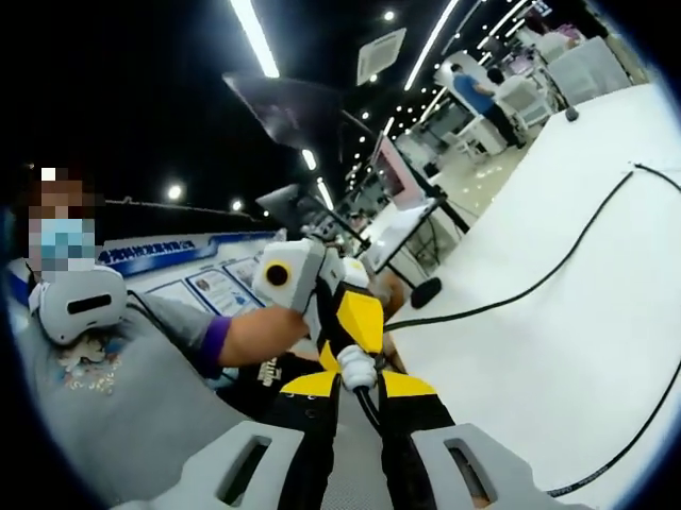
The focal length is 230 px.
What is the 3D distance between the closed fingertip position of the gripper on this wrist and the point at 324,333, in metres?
0.06

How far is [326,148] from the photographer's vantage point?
763 millimetres

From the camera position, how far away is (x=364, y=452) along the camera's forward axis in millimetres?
218

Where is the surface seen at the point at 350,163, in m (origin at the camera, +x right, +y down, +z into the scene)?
(0.015, -2.341, 4.794)

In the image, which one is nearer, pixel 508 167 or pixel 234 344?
pixel 234 344

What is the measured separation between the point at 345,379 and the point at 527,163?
0.85m

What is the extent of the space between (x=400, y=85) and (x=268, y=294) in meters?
5.76

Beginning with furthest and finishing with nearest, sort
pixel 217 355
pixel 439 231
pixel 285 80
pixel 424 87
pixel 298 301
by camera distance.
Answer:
pixel 424 87 → pixel 439 231 → pixel 285 80 → pixel 217 355 → pixel 298 301

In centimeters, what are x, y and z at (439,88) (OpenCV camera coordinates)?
(235.8, -463.4, 420.4)

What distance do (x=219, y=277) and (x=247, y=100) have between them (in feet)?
7.17

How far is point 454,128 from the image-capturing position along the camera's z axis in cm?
452.8

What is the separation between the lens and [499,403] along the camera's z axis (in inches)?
7.45

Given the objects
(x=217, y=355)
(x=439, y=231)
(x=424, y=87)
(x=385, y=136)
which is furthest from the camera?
(x=424, y=87)

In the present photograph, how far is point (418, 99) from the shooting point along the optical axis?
468.4 centimetres

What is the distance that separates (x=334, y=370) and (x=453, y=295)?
1.290ft

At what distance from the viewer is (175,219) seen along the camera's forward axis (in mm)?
2031

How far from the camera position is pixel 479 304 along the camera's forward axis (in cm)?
36.5

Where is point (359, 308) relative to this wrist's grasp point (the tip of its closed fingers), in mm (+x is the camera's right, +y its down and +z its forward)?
(2, -32, 25)

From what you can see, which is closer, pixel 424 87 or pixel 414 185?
pixel 414 185

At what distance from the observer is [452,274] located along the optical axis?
0.53 meters

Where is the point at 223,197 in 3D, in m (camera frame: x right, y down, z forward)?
(-1.760, -0.954, 2.699)

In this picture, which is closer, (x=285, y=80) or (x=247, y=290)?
(x=285, y=80)

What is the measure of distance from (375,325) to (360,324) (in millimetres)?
11

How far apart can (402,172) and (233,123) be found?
2.30 meters

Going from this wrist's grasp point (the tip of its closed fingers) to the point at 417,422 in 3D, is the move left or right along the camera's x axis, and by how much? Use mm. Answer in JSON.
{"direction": "right", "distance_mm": 19}

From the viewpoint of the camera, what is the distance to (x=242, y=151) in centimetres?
236.4

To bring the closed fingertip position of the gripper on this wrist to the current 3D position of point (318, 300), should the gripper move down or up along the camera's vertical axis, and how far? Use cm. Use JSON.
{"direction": "up", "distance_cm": 2.5}
